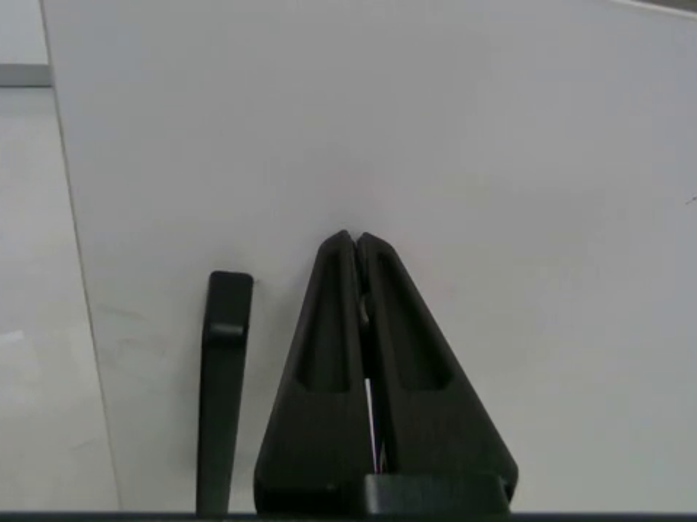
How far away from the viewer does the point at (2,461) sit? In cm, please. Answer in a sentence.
That's 67.2 cm.

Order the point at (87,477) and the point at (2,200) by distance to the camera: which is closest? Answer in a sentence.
That's the point at (87,477).

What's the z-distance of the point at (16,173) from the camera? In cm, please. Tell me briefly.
Depth: 113.4 cm.

